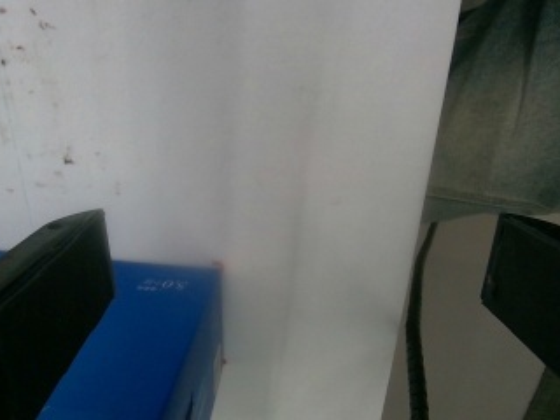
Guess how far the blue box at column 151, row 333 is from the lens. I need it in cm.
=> 22.3 cm
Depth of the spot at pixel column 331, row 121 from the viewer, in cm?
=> 25.3 cm
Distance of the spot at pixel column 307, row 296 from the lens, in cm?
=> 30.3 cm
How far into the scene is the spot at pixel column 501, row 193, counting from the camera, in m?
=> 0.381 m
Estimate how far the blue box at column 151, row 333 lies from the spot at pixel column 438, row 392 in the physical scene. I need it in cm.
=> 123.8 cm
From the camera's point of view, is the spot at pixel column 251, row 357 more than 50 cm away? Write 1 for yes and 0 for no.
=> 0
